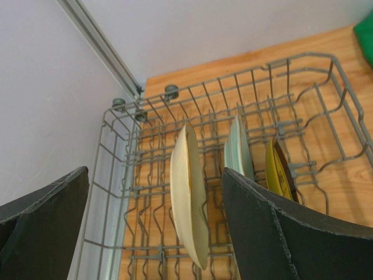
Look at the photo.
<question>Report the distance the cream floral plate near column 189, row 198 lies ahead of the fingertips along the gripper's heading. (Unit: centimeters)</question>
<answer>Around 5.1 cm to go.</answer>
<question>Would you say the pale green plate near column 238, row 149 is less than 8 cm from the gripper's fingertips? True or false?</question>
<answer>false</answer>
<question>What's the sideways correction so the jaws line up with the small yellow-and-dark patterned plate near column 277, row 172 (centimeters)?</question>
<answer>I'd say 14.5 cm right.</answer>
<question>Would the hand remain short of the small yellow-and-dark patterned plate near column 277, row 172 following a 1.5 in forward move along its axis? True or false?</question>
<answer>true</answer>
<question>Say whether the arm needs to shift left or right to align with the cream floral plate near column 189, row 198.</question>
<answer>Right for the cream floral plate near column 189, row 198.</answer>
